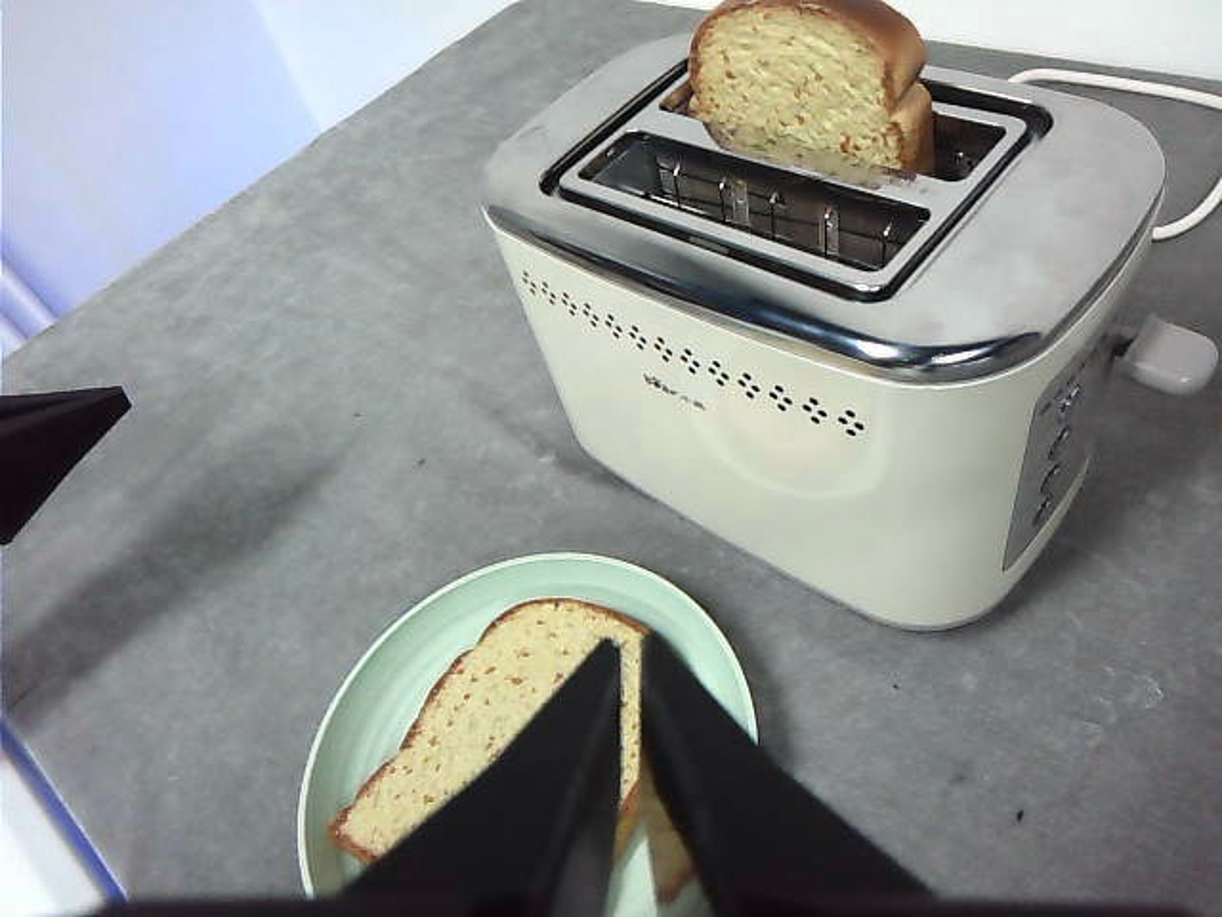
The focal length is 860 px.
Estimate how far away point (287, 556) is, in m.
0.507
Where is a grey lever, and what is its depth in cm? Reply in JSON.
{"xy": [1169, 358], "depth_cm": 30.7}
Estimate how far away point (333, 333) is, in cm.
63.9
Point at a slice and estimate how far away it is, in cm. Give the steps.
Location: (795, 77)
Opposite edges: (692, 85), (921, 85)
Size in pixels = 921 − 692 = 229 px
True size ≈ 9.1 cm
Depth = focal length × true size ÷ size in pixels = 860 × 9.1 ÷ 229 = 34.2 cm
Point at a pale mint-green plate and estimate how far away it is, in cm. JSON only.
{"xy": [379, 698], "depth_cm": 41.6}
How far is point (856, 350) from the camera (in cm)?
26.7
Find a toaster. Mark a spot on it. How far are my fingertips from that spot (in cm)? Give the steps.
Where the fingertips would meet: pixel (633, 662), depth ≈ 12.3 cm
Toaster: pixel (850, 367), depth ≈ 27.2 cm
Forward = object depth − fingertip depth = 27.2 − 12.3 = 14.9 cm
Right of the fingertips ≈ 7.0 cm
Down from the fingertips ≈ -5.7 cm
Distance = √(forward² + right² + down²) = √(14.9² + 7.0² + (-5.7)²) = 17.4 cm
